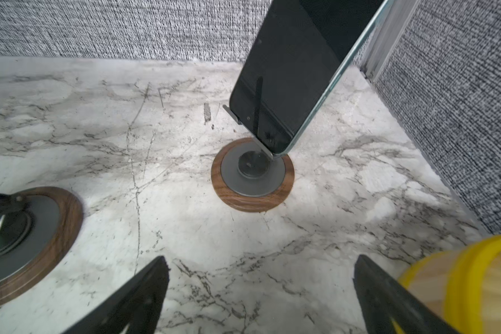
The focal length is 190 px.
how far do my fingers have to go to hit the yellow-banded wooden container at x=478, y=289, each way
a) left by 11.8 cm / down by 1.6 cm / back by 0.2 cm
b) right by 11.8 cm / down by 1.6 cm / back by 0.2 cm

b) right by 11.8 cm / down by 1.6 cm / back by 0.2 cm

